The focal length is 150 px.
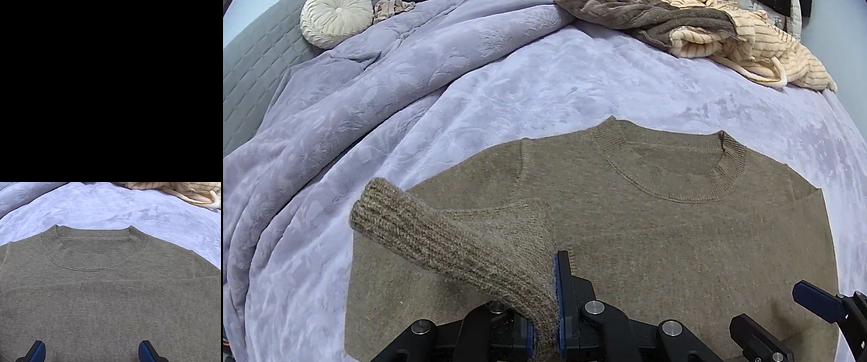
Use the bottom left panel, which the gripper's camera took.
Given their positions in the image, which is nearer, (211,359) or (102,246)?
(211,359)

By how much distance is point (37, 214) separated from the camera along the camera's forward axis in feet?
1.025

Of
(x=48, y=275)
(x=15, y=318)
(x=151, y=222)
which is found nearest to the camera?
(x=15, y=318)

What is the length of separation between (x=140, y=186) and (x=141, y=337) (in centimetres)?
39.8

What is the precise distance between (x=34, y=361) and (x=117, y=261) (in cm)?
16.8

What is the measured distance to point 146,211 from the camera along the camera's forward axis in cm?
28.5

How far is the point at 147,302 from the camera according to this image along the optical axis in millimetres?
173

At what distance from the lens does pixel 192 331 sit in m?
0.148

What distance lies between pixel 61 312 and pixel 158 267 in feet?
0.467

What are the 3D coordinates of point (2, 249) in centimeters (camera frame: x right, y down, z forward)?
(-20.8, -5.6, 23.9)

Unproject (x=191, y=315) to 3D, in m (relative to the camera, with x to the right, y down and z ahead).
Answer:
(0.103, 0.047, 0.161)

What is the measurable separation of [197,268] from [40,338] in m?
0.236

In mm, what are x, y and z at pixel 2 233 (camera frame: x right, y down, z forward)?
(-249, -108, 284)

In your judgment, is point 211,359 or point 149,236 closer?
point 211,359

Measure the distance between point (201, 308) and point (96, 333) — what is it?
5.47 inches

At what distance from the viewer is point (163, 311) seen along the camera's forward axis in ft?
0.544

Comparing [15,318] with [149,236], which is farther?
[149,236]

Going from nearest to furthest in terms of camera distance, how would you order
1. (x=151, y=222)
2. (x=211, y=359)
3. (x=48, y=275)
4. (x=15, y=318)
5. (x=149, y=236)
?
1. (x=211, y=359)
2. (x=15, y=318)
3. (x=48, y=275)
4. (x=149, y=236)
5. (x=151, y=222)

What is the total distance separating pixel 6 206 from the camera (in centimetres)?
35.7

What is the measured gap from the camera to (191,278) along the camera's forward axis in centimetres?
19.1

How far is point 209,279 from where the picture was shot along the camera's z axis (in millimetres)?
185

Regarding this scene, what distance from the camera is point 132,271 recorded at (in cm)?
20.2

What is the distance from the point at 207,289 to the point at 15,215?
46.8cm
